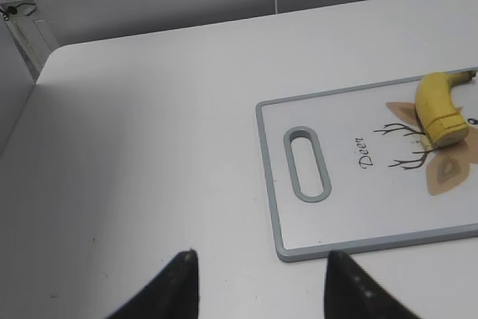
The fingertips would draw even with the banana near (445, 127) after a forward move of 11.5 inches.
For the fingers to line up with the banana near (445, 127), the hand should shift 7.5 inches right.
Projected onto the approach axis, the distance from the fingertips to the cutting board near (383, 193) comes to 10.3 inches.
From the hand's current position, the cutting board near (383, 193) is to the right.
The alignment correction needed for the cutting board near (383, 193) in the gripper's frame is 5.0 inches right and 3.1 inches down.
